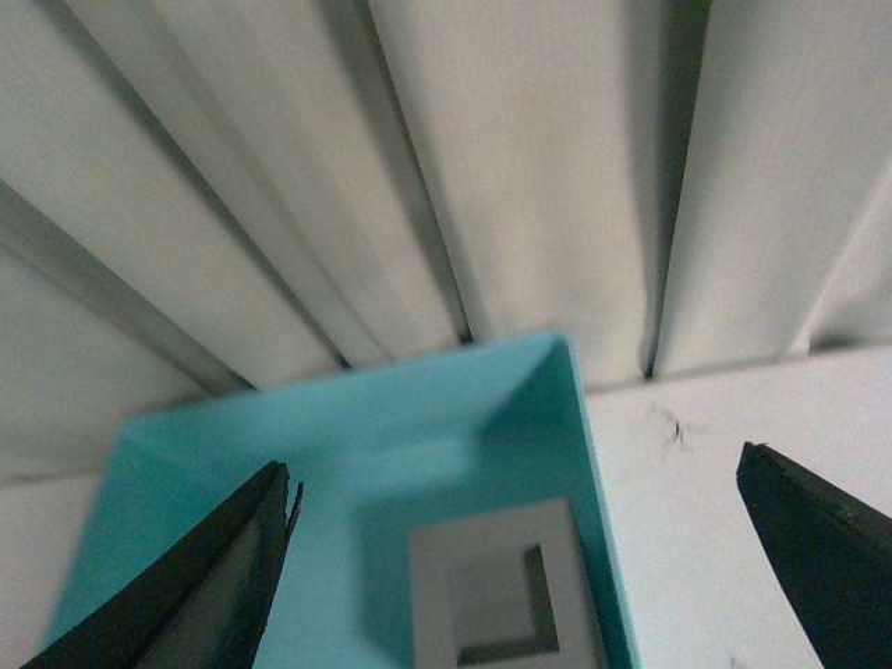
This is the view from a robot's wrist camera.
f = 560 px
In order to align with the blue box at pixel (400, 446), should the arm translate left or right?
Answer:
left
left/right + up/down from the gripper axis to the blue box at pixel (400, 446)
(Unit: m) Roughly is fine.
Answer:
0.04 left, 0.21 down
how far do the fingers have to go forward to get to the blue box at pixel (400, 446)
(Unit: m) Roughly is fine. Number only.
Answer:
0.25
